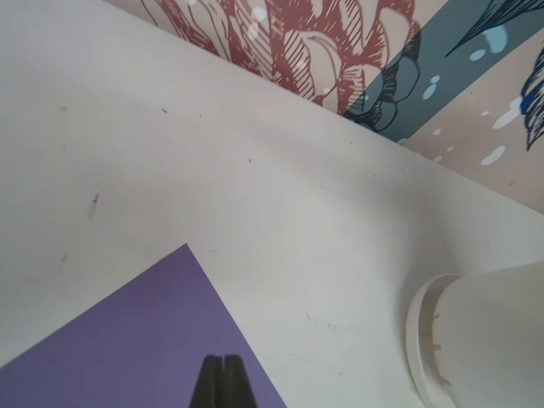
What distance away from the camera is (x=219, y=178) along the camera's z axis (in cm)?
20.5

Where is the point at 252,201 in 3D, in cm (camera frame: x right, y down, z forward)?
(-1.6, -0.2, 21.3)

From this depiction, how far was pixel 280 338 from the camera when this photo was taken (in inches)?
7.47

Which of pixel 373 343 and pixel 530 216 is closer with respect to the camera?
pixel 373 343

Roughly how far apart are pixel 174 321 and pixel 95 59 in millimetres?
174

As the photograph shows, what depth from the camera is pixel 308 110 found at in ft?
0.91

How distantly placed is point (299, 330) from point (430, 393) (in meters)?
0.10

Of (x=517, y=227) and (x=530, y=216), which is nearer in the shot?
(x=517, y=227)

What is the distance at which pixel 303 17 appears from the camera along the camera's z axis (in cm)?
24.0

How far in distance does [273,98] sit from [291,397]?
21.6 centimetres

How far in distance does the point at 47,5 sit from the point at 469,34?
325 millimetres

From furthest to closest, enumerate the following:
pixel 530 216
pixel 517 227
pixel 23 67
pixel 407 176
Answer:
pixel 530 216 > pixel 517 227 > pixel 407 176 > pixel 23 67

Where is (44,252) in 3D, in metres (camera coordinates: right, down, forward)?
(-0.121, 0.024, 0.135)

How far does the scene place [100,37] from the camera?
0.627 ft

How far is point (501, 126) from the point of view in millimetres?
353

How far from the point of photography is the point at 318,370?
0.645ft

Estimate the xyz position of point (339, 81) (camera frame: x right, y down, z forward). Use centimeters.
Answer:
(6.2, -11.1, 29.1)

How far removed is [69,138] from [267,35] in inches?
7.02

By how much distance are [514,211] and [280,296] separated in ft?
1.18

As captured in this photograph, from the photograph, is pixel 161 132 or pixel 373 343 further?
pixel 373 343

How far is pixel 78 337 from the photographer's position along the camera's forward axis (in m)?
0.13

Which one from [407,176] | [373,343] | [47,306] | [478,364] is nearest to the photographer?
[47,306]

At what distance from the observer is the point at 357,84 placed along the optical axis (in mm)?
295
